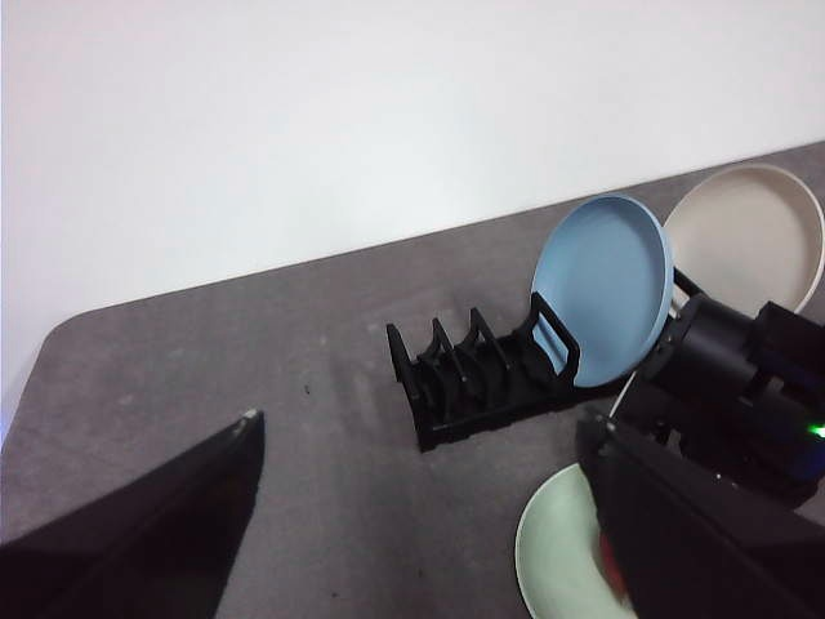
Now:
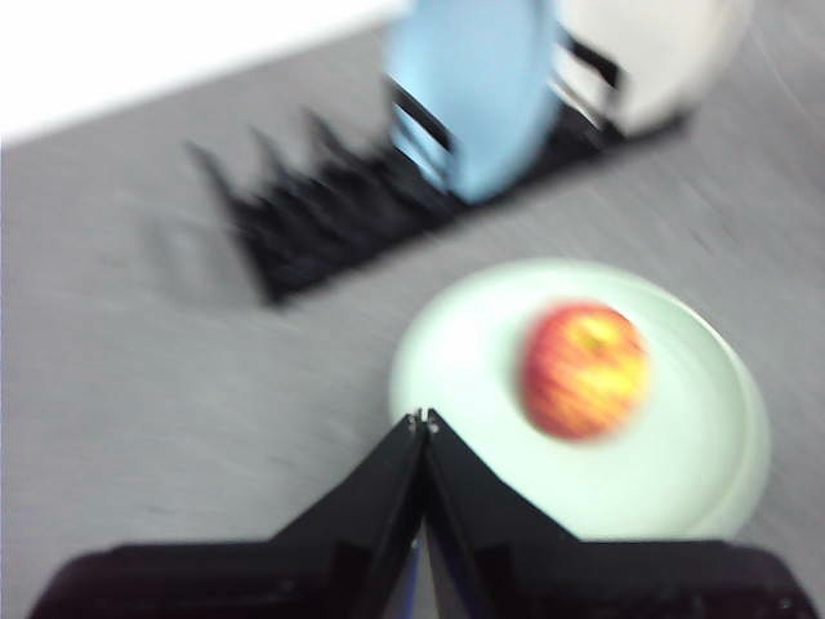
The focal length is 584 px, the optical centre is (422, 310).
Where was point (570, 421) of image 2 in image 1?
hidden
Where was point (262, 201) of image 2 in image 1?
[425, 365]
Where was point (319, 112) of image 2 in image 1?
[467, 287]
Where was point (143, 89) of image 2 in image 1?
[336, 249]
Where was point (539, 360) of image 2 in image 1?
hidden
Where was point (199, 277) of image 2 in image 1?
[371, 415]
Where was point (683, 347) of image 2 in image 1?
hidden
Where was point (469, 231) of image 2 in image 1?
[581, 411]
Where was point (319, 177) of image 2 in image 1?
[467, 349]
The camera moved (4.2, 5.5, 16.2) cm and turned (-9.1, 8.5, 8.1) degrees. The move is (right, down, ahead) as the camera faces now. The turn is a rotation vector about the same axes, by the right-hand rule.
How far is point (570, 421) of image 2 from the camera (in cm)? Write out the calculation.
Match in image 1: hidden, so can't triangulate
Depth ≈ 33.2 cm
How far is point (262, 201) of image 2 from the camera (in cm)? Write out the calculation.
Match in image 1: (425, 365)
Lens distortion: small
With the camera's turn undone = (425, 365) rotated by (9.1, -8.5, -8.1) degrees = (339, 277)
Shift in x = 339 - 262 = 77 px
Pixels from centre = 339 - 422 = -83 px
Depth = (focal length * move right - pixels from centre * move ahead) / shift = (584 * 4.2 - (-83) * 16.2) / 77 = (2452.8 - (-1344.6)) / 77 = 3797.4 / 77 = 49.3 cm
